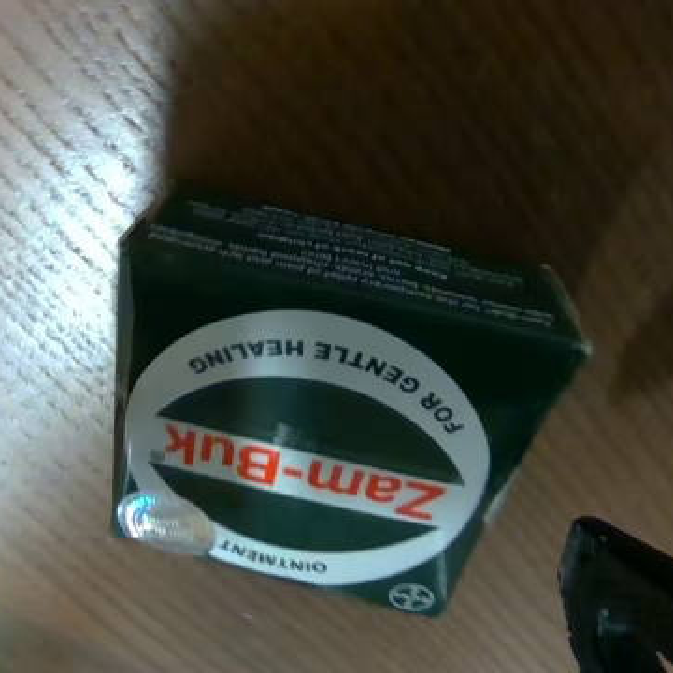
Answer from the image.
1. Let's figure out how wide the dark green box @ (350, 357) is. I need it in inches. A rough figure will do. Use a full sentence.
The physical width of the dark green box @ (350, 357) comes out to 2 inches.
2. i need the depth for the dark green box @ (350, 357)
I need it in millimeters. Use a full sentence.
The dark green box @ (350, 357) lies at roughly 81 millimeters from the camera.
